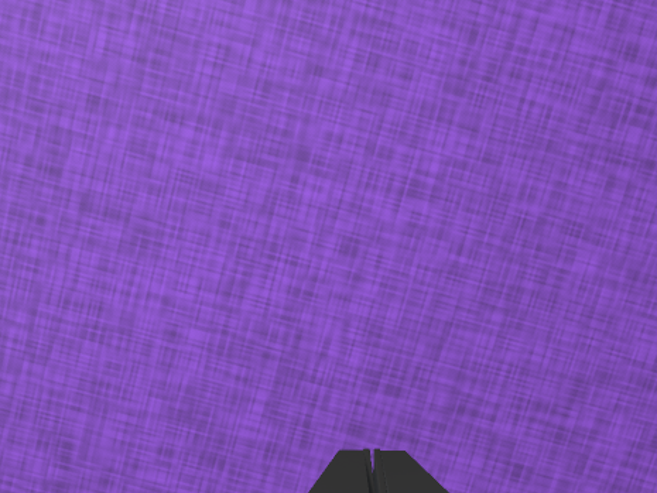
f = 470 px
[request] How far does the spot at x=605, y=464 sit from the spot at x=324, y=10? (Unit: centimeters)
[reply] 15.5 centimeters.
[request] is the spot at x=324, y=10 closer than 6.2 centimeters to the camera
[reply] No.
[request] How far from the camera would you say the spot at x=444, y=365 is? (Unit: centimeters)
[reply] 14.0 centimeters.
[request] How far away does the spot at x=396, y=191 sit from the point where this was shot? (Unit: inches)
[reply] 5.2 inches.
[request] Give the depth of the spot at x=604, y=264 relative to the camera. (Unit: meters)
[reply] 0.134 meters.
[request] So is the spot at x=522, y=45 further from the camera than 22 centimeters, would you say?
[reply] No.
